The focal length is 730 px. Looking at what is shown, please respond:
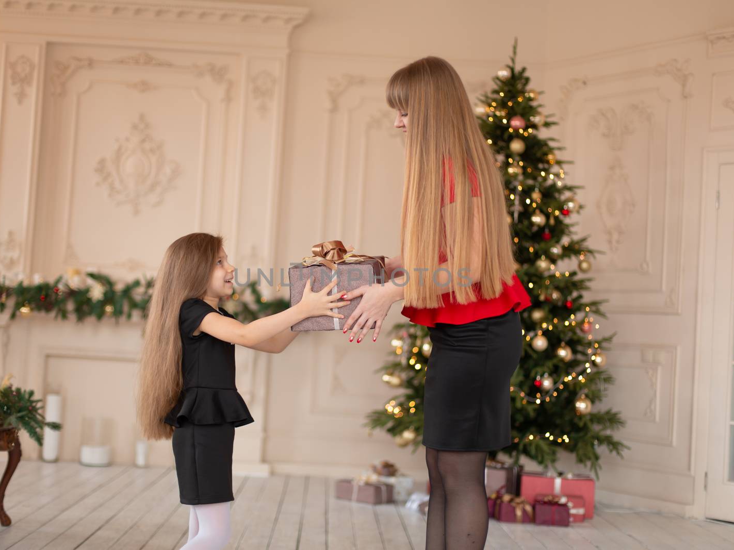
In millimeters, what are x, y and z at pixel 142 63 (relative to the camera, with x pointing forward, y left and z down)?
(5104, 1579, -1488)

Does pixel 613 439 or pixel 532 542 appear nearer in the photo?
pixel 532 542

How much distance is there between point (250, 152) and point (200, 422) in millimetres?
3235

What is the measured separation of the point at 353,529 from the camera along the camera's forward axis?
11.8 ft

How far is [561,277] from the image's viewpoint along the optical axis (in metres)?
4.11

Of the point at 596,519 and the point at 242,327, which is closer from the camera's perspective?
the point at 242,327

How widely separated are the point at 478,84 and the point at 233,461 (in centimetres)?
310

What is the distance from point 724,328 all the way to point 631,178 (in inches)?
44.0

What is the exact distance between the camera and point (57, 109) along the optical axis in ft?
16.6

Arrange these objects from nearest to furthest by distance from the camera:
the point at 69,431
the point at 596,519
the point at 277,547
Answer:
the point at 277,547 → the point at 596,519 → the point at 69,431

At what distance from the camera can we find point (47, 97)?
16.5ft

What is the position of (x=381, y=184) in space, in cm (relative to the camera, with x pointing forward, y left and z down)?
(518, -10, -64)

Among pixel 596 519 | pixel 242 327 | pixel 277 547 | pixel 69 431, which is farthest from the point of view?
pixel 69 431

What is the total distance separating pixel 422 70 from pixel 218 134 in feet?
11.0

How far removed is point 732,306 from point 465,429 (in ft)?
9.95

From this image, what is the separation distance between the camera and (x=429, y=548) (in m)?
2.09

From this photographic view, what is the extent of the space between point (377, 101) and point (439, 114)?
3.32 m

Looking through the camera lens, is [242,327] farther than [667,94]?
No

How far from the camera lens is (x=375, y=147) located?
5.19 metres

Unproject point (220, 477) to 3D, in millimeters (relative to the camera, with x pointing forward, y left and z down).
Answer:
(2074, 417, 577)

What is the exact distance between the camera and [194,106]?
5.14 m

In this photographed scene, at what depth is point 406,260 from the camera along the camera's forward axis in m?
1.92

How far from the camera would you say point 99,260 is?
16.5 feet
